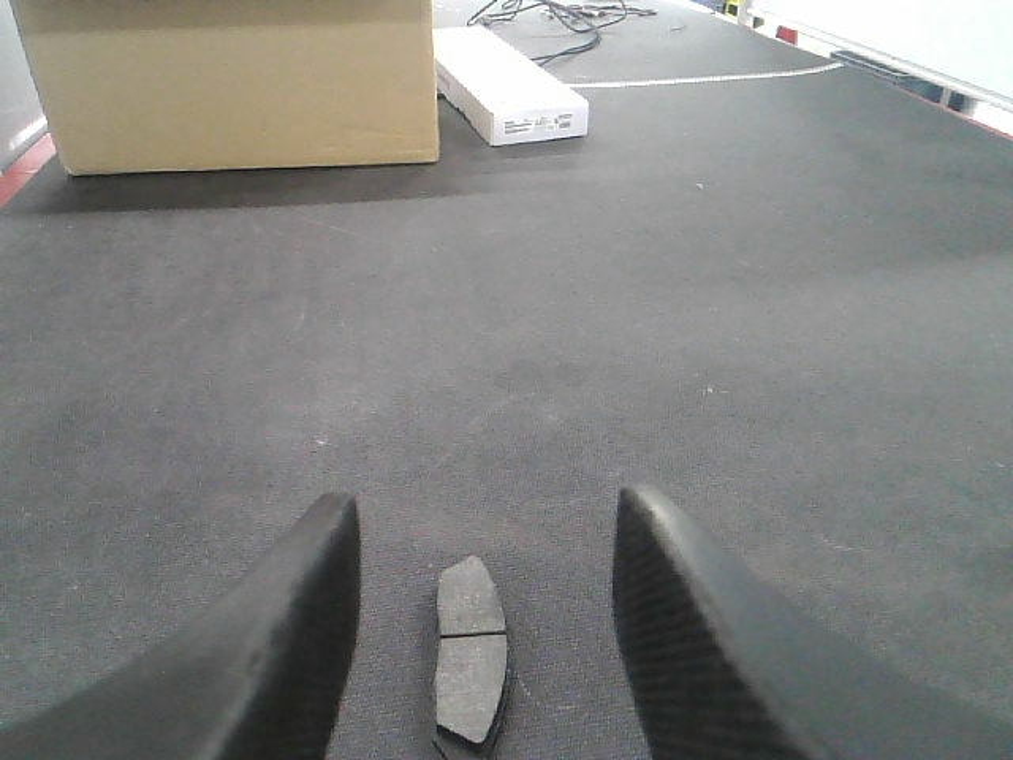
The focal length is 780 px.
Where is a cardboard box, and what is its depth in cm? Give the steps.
Position in the image: (152, 86)
Opposite edges: (37, 87), (434, 87)
Span in pixels = 434 - 37 = 397 px
True span: about 45.1 cm
Depth = focal length * true span / span in pixels = 780 * 45.1 / 397 = 88.6 cm
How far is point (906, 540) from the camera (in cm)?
44.5
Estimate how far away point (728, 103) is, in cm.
122.1
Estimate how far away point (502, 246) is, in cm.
78.9
